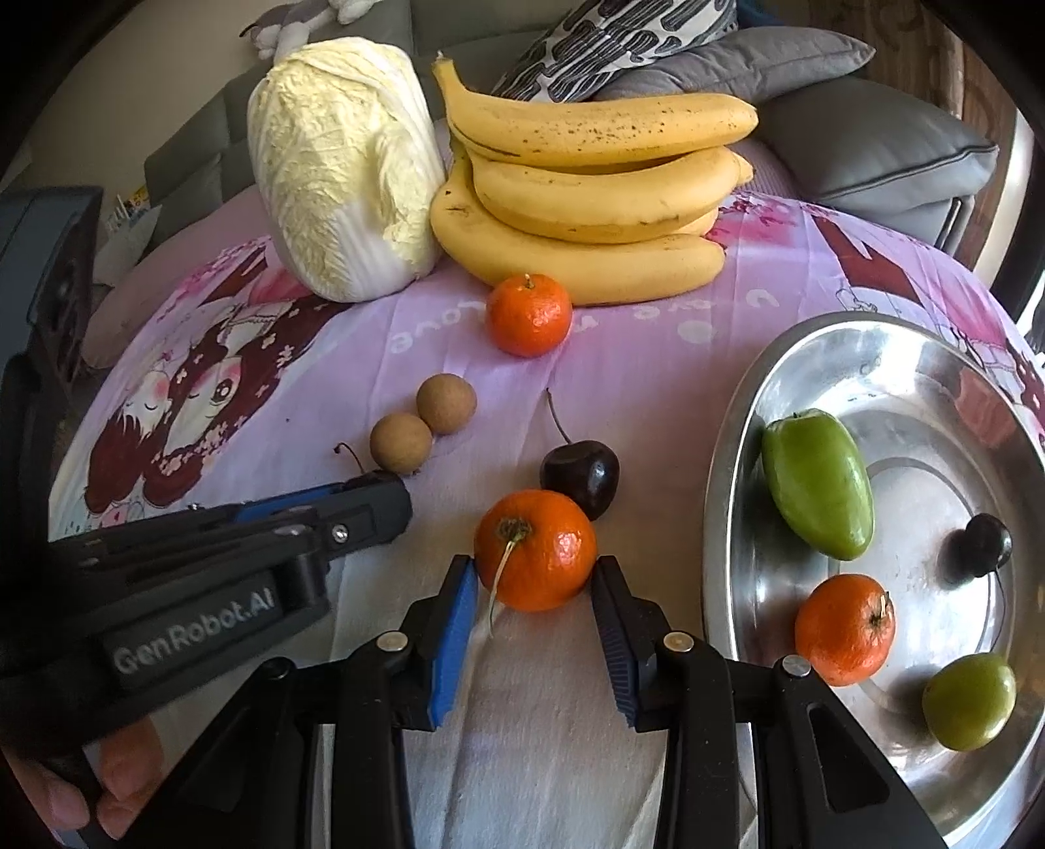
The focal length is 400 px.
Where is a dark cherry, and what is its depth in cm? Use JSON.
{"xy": [578, 469], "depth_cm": 13.2}
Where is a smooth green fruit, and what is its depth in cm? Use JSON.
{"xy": [814, 467], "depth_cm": 10.5}
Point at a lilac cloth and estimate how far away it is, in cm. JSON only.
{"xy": [234, 396], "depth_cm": 21.3}
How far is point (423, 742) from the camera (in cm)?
10.5
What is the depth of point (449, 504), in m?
0.151
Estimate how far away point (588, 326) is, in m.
0.191
